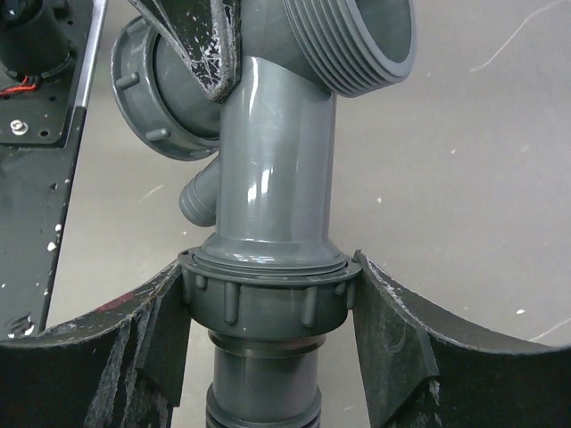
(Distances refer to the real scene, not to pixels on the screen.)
the point at (434, 280)–the point at (463, 301) distance - 3.1 centimeters
depth to the point at (234, 130) - 11.5 centimeters
the point at (434, 280) depth value - 31.5 centimeters
real distance the point at (165, 342) to the point at (234, 130) - 6.8 centimeters
sensor-to-point at (463, 301) distance - 31.0 centimeters
the point at (165, 342) distance from lens - 9.9 centimeters
the point at (176, 94) z distance from camera - 13.8 centimeters
the point at (84, 302) / the point at (518, 139) distance - 46.2 centimeters
